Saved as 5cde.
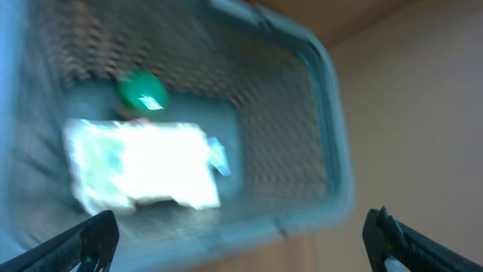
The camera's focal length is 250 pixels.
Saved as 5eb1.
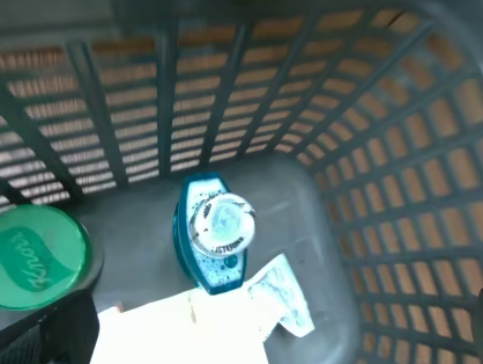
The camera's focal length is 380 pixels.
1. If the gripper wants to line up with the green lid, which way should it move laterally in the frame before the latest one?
left
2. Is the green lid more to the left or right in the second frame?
left
